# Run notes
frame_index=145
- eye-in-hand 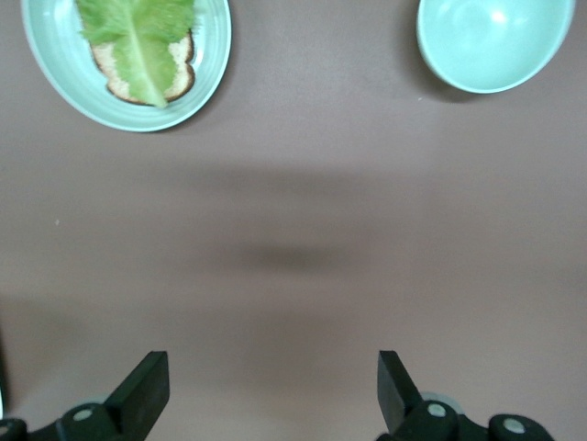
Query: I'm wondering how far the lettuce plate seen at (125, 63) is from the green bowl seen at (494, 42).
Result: Estimated: 36.6 cm.
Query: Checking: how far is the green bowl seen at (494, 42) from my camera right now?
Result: Estimated at 35.4 cm.
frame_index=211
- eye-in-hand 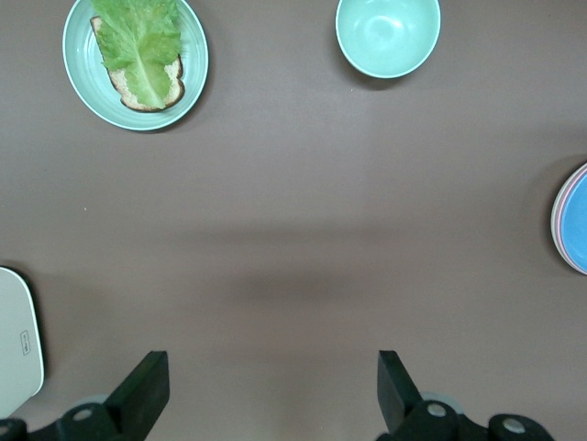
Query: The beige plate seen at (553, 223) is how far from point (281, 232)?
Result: About 41.7 cm.
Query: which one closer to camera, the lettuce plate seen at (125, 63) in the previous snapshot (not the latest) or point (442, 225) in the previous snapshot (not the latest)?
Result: I'd say the lettuce plate seen at (125, 63) in the previous snapshot (not the latest).
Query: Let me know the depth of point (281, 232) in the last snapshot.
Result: Estimated at 55.6 cm.
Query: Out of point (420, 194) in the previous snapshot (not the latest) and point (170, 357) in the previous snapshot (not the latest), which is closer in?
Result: Should be point (420, 194) in the previous snapshot (not the latest).
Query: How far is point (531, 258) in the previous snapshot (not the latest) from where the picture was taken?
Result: 43.6 cm from the camera.
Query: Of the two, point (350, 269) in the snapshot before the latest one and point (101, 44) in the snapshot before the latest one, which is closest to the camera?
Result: It's point (101, 44) in the snapshot before the latest one.
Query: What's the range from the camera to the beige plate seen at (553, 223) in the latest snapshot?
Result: Around 53.8 cm.
